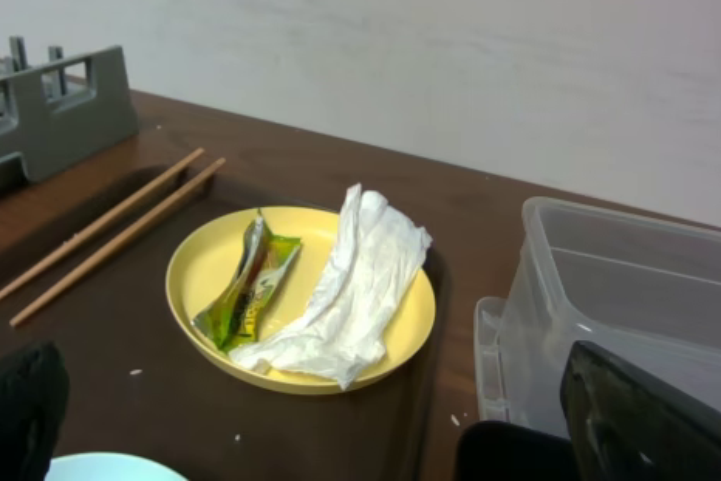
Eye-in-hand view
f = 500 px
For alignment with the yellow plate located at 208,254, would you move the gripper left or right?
left
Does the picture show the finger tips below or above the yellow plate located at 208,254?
below
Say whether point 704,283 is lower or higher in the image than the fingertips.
higher
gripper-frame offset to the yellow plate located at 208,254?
0.078 meters left, then 0.125 meters down, then 0.259 meters forward
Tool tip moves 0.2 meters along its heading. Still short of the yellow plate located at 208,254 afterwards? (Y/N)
Y
